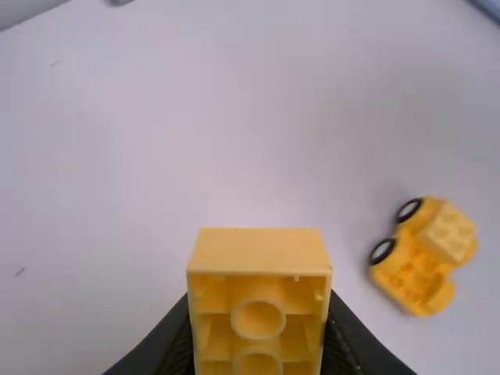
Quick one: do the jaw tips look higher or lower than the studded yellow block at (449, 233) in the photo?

Lower.

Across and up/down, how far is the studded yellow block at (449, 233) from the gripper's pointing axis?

14.9 centimeters right / 6.0 centimeters down.

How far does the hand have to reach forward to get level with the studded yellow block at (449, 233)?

12.5 centimeters.

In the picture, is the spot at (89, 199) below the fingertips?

No.

